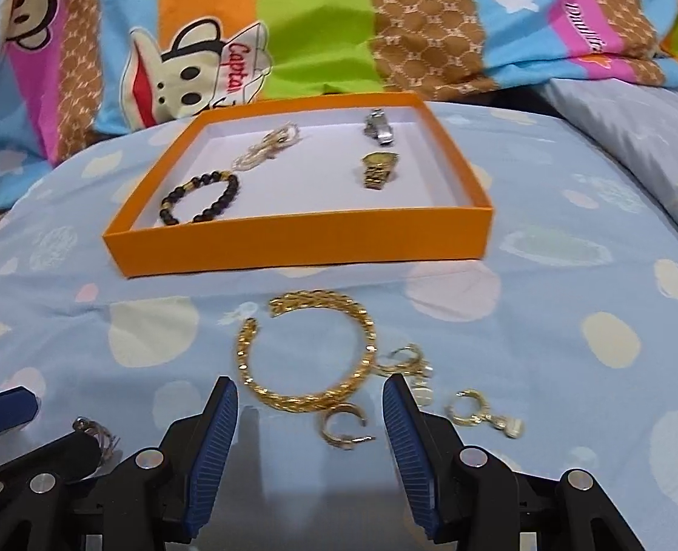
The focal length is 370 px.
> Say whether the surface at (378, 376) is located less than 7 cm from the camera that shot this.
no
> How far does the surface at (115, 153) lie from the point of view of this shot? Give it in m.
0.36 m.
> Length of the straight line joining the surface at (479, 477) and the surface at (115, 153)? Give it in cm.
My estimate is 45 cm.
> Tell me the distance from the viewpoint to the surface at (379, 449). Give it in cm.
It's about 12 cm away.
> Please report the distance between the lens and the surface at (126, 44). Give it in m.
The depth is 0.38 m.
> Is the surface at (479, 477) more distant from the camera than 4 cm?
yes
